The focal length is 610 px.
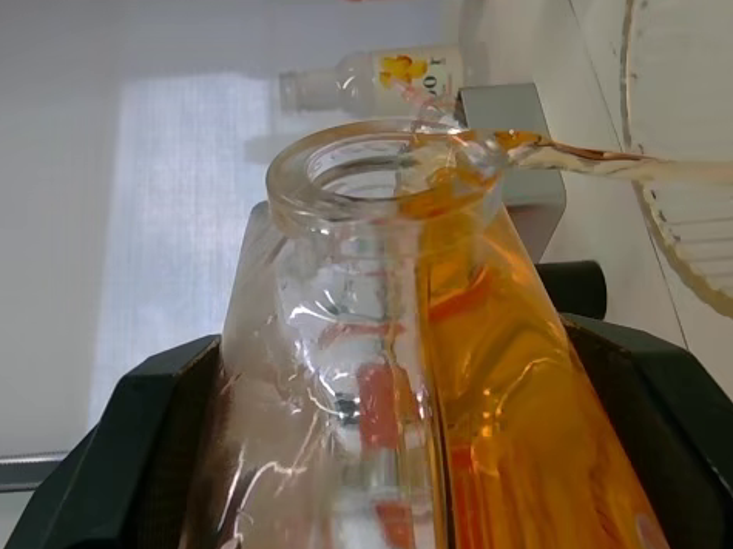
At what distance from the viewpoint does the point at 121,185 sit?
816 mm

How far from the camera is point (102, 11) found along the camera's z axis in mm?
847

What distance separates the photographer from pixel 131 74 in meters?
0.843

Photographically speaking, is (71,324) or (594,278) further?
(71,324)

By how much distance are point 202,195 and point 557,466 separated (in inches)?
32.15

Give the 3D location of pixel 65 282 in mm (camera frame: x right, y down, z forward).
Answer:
(-399, 11, 784)

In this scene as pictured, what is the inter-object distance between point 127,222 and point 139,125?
0.455ft

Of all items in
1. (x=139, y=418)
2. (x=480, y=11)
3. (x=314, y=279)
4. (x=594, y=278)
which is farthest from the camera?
(x=480, y=11)

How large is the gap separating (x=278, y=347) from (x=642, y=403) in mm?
47

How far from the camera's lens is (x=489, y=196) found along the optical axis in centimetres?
9.8

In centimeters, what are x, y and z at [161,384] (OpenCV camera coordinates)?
(-2.6, 1.4, 7.5)

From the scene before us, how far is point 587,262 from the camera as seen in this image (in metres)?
0.347

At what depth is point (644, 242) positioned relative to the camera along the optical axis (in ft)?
0.963

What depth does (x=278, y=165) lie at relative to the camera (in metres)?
0.106

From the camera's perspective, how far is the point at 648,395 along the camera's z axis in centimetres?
7.2

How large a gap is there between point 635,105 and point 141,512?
0.293 m

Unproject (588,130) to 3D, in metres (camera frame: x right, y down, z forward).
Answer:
(0.125, -0.081, 0.351)

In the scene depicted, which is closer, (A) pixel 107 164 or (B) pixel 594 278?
(B) pixel 594 278

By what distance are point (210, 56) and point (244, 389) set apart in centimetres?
87.3

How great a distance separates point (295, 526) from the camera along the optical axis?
0.227 ft

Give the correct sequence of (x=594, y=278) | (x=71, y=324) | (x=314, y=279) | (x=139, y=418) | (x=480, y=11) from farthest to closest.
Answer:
(x=71, y=324) → (x=480, y=11) → (x=594, y=278) → (x=314, y=279) → (x=139, y=418)

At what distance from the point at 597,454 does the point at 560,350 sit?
1.5cm

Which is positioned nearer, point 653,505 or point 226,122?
point 653,505
